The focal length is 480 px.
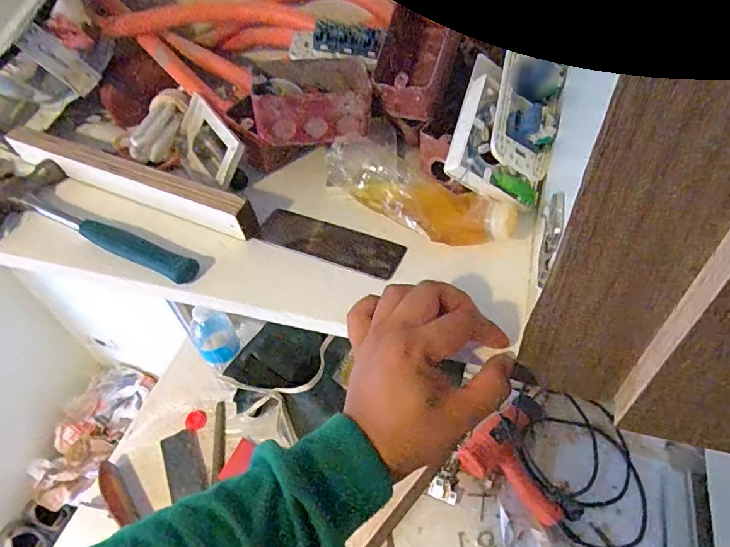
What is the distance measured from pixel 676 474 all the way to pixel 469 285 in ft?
2.38

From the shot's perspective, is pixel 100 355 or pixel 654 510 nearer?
pixel 654 510

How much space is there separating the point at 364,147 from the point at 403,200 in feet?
0.21

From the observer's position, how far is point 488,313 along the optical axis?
0.37 m

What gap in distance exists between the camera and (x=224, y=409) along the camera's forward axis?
0.98m

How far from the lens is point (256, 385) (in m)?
0.85

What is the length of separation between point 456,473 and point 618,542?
274mm

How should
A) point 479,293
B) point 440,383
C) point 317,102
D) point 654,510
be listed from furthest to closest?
1. point 654,510
2. point 317,102
3. point 479,293
4. point 440,383

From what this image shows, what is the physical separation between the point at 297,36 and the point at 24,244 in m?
0.34

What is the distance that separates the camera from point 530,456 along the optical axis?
0.85 m

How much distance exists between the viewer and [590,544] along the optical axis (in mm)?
784

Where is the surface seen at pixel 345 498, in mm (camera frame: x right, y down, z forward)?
(-12, 131, 278)

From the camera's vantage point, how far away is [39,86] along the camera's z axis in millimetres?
523

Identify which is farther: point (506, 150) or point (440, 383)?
point (506, 150)

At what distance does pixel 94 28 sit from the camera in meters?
0.52

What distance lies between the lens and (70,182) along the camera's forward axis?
1.639 ft

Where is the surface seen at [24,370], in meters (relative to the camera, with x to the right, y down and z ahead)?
(-1.021, 0.292, 1.424)

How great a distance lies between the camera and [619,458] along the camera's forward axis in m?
0.85

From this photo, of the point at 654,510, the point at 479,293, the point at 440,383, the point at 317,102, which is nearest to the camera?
the point at 440,383

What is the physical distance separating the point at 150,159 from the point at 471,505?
0.75 meters

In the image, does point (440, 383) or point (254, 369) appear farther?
point (254, 369)

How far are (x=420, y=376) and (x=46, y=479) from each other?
172.6cm

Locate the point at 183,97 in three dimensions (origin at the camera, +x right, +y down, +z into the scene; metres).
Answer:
(-0.203, -0.196, 0.530)
